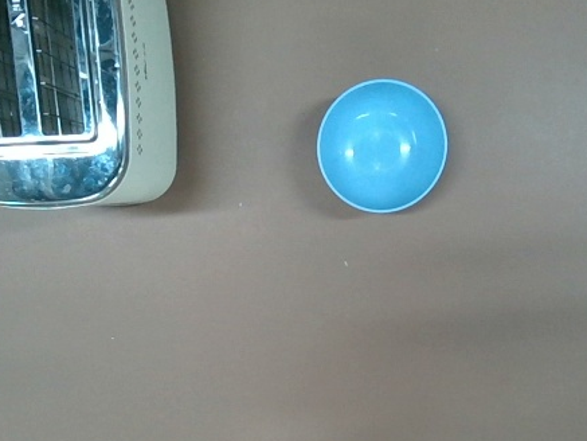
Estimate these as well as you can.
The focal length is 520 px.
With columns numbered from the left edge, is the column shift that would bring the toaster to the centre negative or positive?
positive
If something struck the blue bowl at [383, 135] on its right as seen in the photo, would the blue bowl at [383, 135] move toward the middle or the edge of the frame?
the middle
